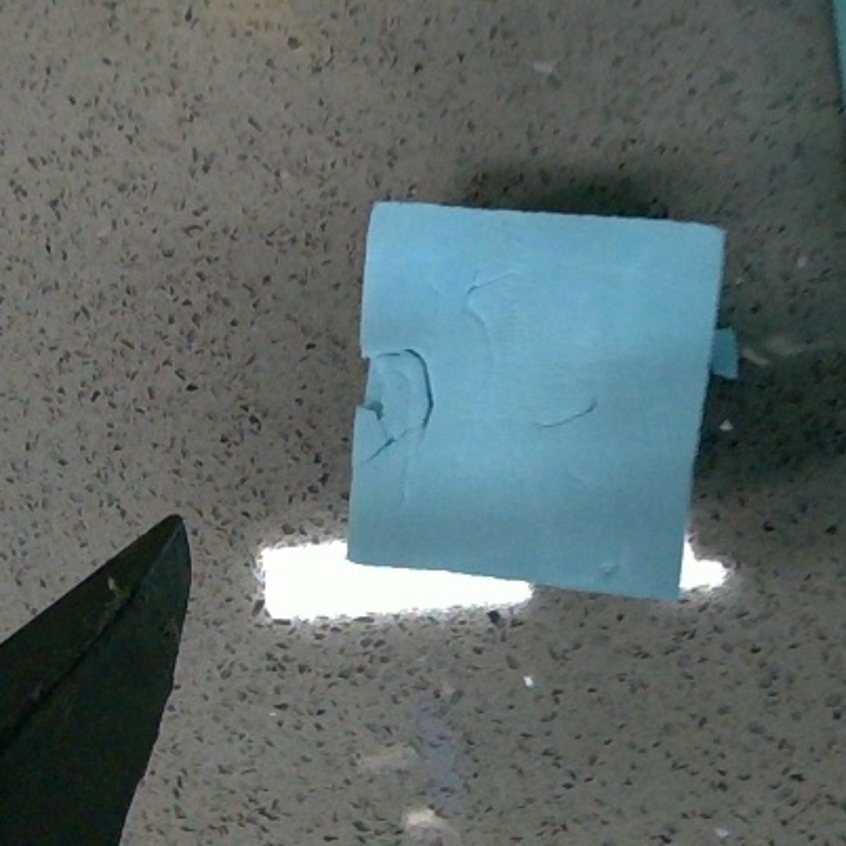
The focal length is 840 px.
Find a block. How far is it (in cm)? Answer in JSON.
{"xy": [537, 346], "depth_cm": 13.4}
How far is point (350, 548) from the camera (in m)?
0.139
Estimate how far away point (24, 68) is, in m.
0.202
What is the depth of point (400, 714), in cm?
19.4
